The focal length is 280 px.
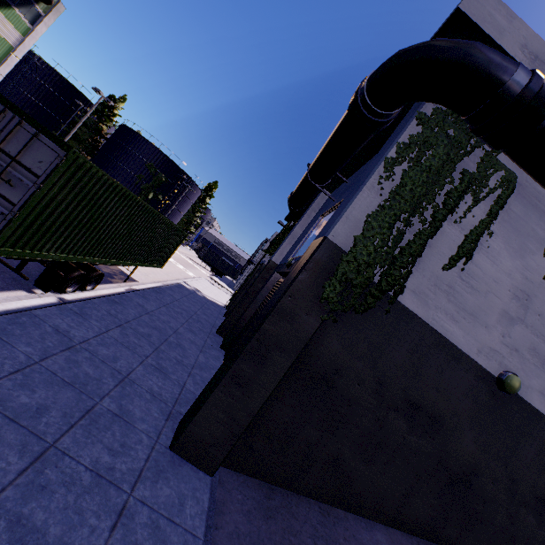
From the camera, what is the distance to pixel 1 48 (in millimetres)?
28216

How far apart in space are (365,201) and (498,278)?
3.82 m

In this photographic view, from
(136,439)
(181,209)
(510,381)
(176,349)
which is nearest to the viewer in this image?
(136,439)

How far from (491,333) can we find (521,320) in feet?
2.71

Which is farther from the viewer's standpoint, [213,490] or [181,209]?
[181,209]

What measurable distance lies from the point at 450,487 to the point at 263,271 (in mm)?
11237

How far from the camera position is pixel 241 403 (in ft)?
17.6

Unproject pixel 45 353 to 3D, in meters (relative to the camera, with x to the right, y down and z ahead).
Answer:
(-4.22, 1.50, 5.31)

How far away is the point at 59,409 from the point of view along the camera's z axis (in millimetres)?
4441

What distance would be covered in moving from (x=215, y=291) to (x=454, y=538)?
2766 cm

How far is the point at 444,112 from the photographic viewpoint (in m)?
5.83

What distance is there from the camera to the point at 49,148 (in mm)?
5049

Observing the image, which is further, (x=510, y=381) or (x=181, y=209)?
(x=181, y=209)

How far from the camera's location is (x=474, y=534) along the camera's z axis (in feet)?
21.2

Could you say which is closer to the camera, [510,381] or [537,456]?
[510,381]

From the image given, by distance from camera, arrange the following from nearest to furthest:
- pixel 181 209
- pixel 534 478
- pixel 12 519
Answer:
1. pixel 12 519
2. pixel 534 478
3. pixel 181 209

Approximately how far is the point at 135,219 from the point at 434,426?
9.99m

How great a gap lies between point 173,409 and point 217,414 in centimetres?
170

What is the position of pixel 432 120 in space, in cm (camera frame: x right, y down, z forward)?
(327, -311, 574)

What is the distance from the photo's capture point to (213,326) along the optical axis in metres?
16.3

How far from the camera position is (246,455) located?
232 inches

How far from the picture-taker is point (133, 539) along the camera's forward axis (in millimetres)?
3492

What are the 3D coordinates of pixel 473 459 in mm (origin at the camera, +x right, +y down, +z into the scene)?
(4580, 4250, 6464)
